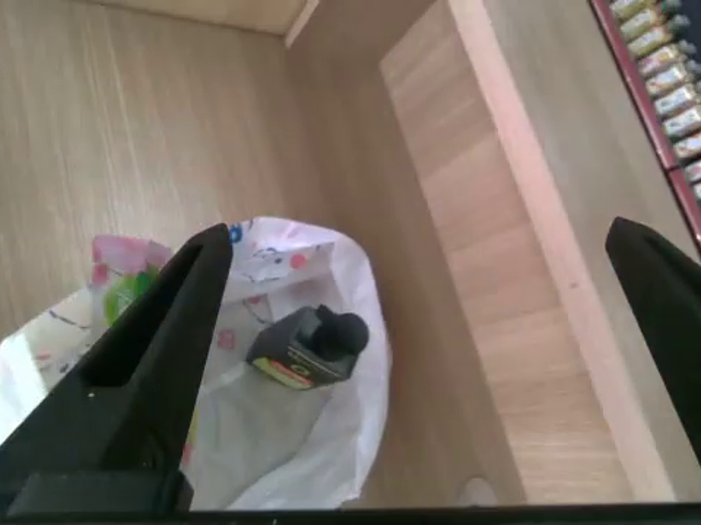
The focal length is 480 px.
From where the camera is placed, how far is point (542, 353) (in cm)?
47.1

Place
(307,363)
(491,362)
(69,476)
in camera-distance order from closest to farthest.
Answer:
(69,476) → (307,363) → (491,362)

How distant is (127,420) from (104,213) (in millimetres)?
357

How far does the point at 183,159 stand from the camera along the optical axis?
434 mm

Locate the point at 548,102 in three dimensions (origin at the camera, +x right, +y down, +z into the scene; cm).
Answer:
(12.5, -10.1, 29.2)

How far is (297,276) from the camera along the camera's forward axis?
1.326ft

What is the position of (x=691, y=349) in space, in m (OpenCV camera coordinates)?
(0.065, 0.016, 0.085)

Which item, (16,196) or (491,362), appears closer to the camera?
(16,196)

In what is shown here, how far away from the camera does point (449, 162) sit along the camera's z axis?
534 mm

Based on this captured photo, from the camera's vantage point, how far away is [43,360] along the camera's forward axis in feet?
0.89

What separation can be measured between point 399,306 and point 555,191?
27.4 centimetres

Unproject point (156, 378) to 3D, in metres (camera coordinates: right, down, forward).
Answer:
(-0.033, 0.020, 0.083)

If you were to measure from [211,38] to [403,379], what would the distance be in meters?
0.40

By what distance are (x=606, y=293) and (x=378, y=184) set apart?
0.33 meters

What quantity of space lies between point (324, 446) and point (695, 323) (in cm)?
32.1

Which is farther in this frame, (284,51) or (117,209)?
(284,51)

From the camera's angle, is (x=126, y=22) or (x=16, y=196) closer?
(x=16, y=196)

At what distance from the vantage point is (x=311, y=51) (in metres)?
0.56

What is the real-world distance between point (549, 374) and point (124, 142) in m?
0.45

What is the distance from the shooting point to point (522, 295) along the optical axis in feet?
1.57

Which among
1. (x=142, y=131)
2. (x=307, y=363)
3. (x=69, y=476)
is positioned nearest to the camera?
(x=69, y=476)

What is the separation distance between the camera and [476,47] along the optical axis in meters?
0.29

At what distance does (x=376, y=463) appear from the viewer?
44.9 centimetres
